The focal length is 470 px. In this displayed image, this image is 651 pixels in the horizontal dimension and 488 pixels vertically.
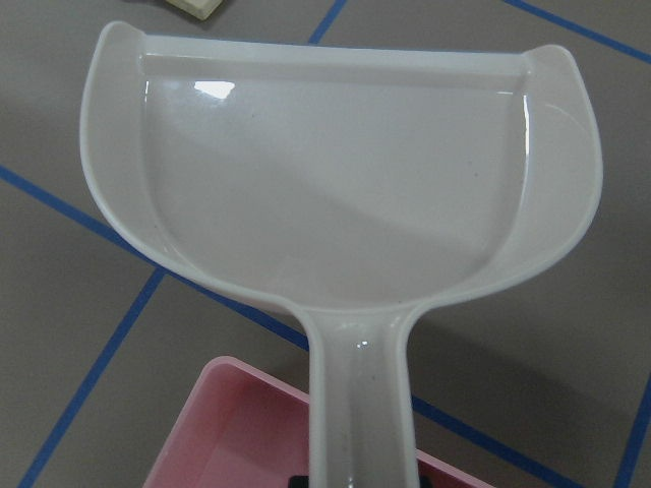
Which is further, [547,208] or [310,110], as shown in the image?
[310,110]

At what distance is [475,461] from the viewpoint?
0.35 metres

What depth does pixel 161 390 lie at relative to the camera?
0.37 metres

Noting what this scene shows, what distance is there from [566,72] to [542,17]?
291 millimetres

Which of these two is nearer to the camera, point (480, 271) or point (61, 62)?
point (480, 271)

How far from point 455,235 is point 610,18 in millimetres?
397

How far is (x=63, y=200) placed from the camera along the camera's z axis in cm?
42.1

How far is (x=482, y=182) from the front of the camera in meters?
0.24

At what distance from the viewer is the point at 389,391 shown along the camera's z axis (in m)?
0.14

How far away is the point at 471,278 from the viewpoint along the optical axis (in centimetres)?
21.6

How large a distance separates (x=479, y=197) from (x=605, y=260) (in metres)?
0.23

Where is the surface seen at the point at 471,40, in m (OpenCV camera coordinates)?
(0.143, -0.203, 0.464)

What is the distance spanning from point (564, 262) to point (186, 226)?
321mm

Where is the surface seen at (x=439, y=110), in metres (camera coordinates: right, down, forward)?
(0.060, -0.072, 0.250)

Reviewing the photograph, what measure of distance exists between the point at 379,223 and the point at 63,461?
1.040 feet

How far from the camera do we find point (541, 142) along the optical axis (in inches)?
9.39

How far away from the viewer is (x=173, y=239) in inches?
8.43

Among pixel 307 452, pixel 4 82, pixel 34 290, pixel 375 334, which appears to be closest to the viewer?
pixel 375 334

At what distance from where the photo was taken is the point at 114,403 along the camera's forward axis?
37.2 centimetres

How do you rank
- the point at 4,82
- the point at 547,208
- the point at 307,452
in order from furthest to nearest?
the point at 4,82, the point at 307,452, the point at 547,208

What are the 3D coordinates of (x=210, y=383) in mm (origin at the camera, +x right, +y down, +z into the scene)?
(-69, 82, 283)

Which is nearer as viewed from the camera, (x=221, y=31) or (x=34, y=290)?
(x=34, y=290)

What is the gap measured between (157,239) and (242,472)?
0.23 m
